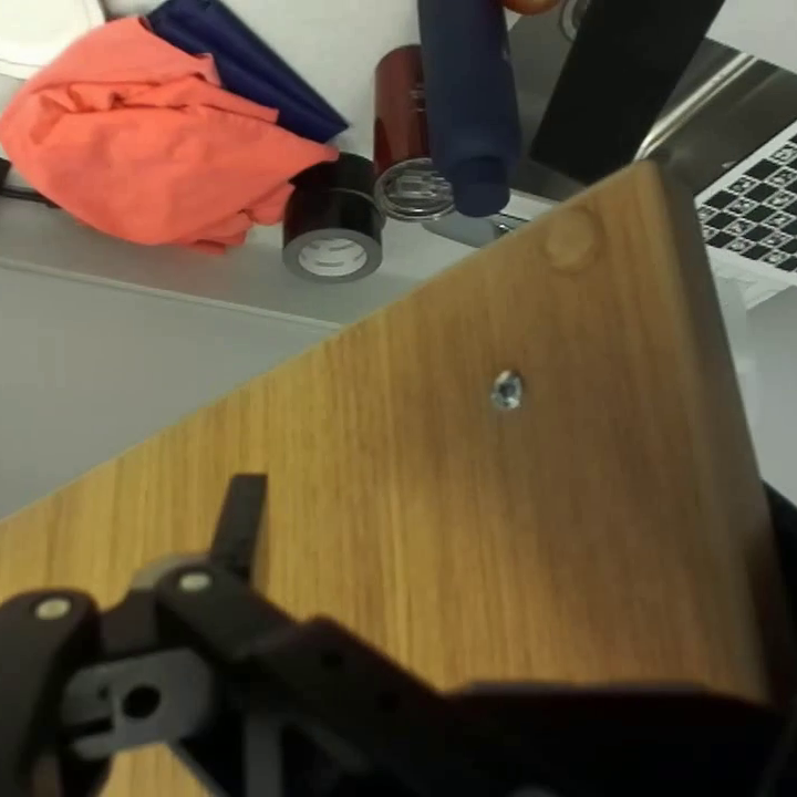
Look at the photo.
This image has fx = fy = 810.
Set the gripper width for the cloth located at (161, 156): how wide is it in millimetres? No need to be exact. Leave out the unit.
283
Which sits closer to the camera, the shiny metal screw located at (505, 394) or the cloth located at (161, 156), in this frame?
shiny metal screw
